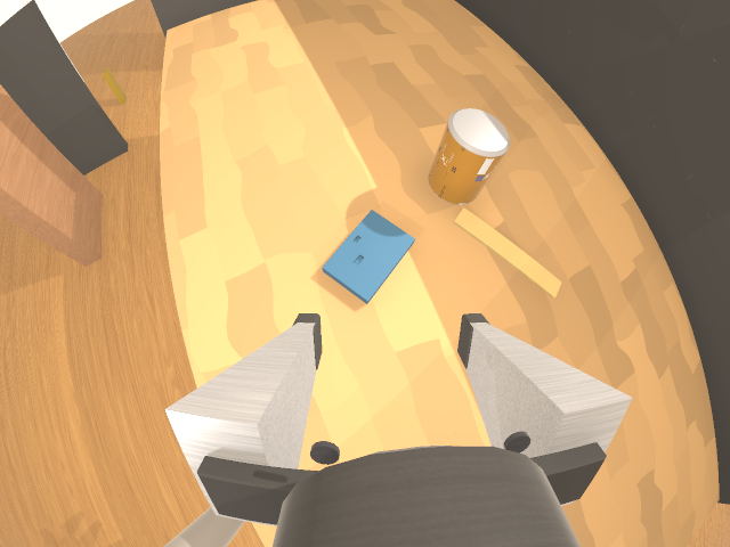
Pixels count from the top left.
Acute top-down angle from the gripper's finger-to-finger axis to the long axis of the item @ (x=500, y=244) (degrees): 36°
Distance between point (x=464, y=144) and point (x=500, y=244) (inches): 5.7 in
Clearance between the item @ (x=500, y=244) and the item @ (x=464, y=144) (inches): 0.2 in
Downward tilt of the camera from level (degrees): 71°
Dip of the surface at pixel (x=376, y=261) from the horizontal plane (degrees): 0°
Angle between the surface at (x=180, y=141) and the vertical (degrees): 90°
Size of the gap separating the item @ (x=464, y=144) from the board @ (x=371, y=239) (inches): 3.0 in
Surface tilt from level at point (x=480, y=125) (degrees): 0°
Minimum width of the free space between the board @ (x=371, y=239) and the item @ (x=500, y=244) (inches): 2.5 in
